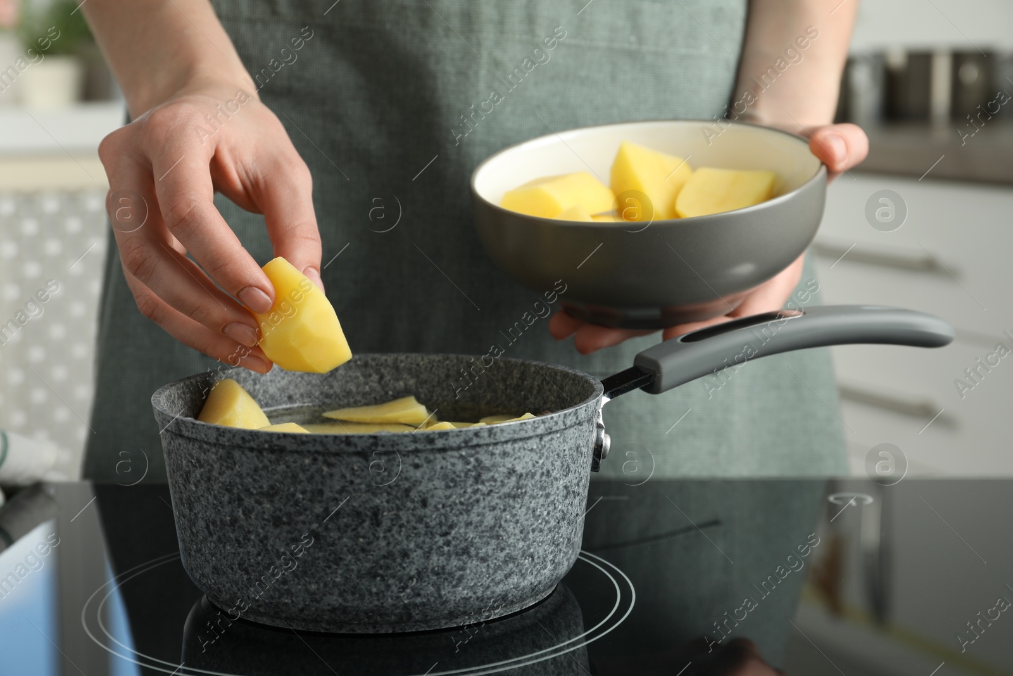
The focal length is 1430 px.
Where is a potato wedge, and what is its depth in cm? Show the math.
Location: (385, 412)
Edges: (323, 415), (428, 410)
Size in the image = sqrt((428 - 323)^2 + (415 - 410)^2) = 105 px
Actual size ≈ 4.7 cm
Depth = focal length * actual size / size in the image = 1430 * 4.7 / 105 = 64.0 cm
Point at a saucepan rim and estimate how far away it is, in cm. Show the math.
Location: (388, 438)
Edges: (160, 426), (597, 407)
Size in the image = sqrt((597 - 160)^2 + (426 - 407)^2) = 437 px
Actual size ≈ 16.3 cm
Depth = focal length * actual size / size in the image = 1430 * 16.3 / 437 = 53.3 cm
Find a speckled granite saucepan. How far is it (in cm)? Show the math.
Location: (432, 483)
Edges: (182, 549), (948, 331)
Size in the image = sqrt((948 - 182)^2 + (549 - 331)^2) = 796 px
Actual size ≈ 30.6 cm
Depth = focal length * actual size / size in the image = 1430 * 30.6 / 796 = 55.0 cm
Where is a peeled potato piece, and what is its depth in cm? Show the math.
Location: (300, 324)
Edges: (271, 260), (322, 372)
Size in the image = sqrt((322 - 271)^2 + (372 - 260)^2) = 123 px
Actual size ≈ 5.1 cm
Depth = focal length * actual size / size in the image = 1430 * 5.1 / 123 = 59.3 cm
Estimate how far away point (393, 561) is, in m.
0.538
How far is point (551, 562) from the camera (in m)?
0.574
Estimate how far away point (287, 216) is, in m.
0.655
